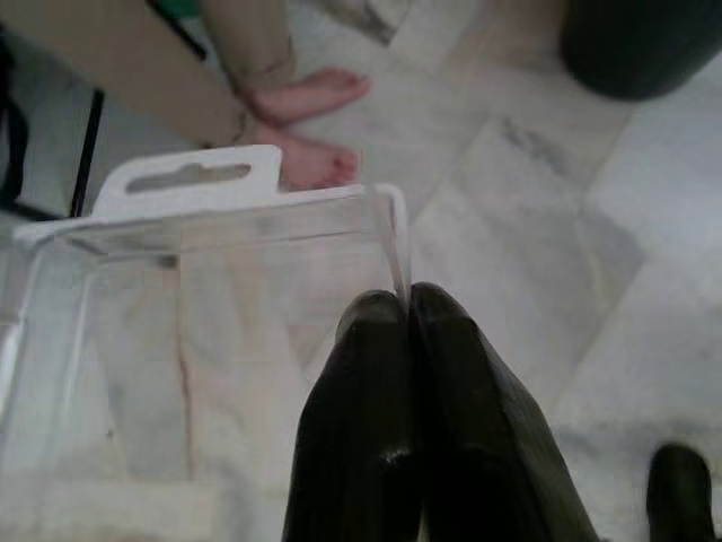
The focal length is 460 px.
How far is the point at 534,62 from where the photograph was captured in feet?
2.718

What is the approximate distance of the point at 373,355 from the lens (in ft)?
0.219

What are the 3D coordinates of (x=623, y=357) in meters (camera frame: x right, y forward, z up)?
(0.364, 0.646, -0.128)

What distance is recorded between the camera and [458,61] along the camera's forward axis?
0.842 metres

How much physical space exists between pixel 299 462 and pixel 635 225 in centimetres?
76.6

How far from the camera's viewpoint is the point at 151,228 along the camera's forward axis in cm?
12.9

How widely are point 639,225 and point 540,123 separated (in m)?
0.230

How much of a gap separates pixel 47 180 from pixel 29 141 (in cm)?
9.5

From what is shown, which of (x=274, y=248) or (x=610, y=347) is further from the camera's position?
(x=610, y=347)

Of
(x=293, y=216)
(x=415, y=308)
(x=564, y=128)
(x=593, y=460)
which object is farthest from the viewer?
(x=564, y=128)

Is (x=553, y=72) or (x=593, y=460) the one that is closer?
(x=593, y=460)

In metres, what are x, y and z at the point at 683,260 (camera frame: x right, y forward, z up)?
(0.468, 0.674, 0.009)

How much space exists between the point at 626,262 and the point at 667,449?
0.855 feet

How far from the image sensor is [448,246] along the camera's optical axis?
28.23 inches

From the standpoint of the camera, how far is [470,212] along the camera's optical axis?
730mm

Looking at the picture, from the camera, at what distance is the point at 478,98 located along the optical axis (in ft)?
2.660

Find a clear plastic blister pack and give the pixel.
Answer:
[193, 328]

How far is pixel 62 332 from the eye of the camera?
134 mm
